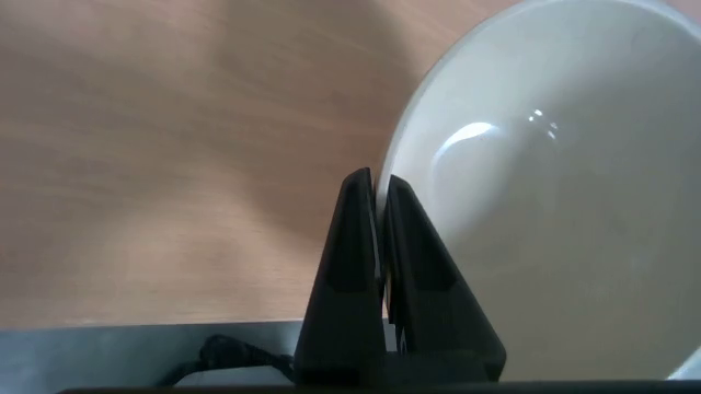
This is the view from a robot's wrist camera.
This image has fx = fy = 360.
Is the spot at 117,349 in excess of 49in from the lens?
No.
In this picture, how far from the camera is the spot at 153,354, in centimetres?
75.6cm.
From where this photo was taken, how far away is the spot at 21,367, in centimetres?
64.8cm.
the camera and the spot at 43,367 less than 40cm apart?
No.
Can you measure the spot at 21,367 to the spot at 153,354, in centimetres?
21.4cm.
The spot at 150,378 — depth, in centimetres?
75.1cm.
